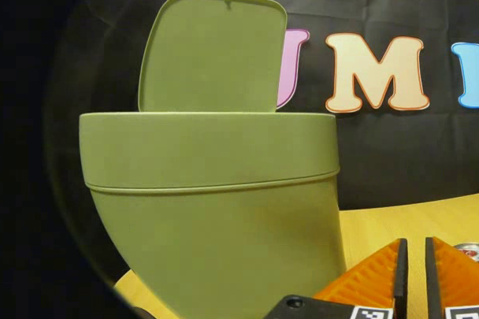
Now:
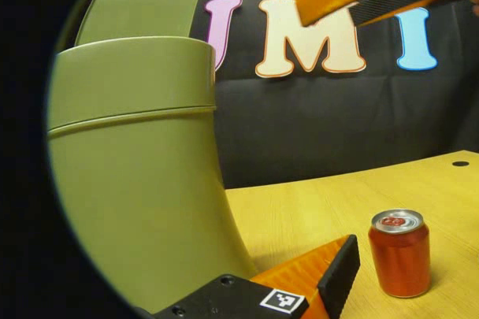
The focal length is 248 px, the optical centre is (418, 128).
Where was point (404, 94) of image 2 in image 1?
[465, 130]
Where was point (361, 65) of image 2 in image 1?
[425, 103]
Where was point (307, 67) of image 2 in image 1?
[375, 104]
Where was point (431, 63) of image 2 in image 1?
out of view
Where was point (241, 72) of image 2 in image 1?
[311, 106]
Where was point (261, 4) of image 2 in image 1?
[328, 39]
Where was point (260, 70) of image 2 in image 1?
[330, 105]
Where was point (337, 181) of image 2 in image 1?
[400, 212]
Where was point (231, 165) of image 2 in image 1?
hidden
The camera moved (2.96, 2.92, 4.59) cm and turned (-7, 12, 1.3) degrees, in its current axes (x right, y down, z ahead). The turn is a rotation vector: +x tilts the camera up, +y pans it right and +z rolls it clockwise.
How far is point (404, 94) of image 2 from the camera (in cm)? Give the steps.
Same point in image 1: (465, 130)
Lens distortion: too large to triangulate
Depth by eye ≈ 81.9 cm
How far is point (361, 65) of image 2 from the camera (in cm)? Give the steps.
Same point in image 1: (425, 103)
Lens distortion: too large to triangulate
Depth by eye ≈ 73.6 cm
